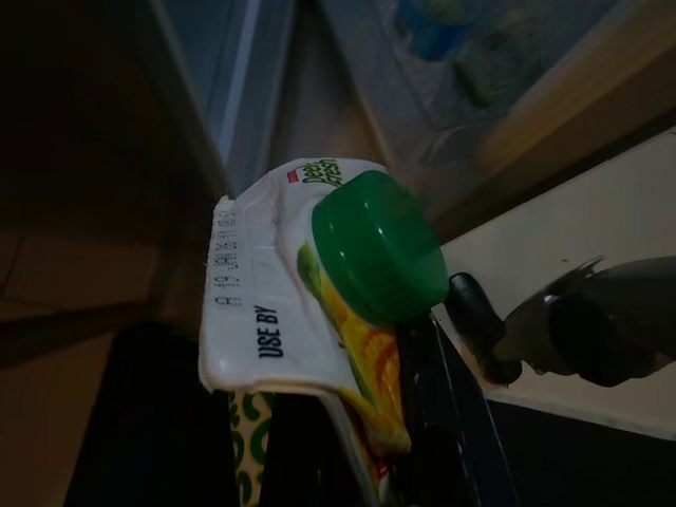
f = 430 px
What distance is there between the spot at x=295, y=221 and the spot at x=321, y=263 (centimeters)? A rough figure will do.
I'd say 1 cm.
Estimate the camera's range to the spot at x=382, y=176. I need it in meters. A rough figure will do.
0.08 m.
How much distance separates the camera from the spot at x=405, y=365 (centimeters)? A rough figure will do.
Its depth is about 7 cm.
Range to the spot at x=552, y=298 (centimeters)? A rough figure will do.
The depth is 42 cm.
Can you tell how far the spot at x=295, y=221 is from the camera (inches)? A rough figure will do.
I'd say 3 in.
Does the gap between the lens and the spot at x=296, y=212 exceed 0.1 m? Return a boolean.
false
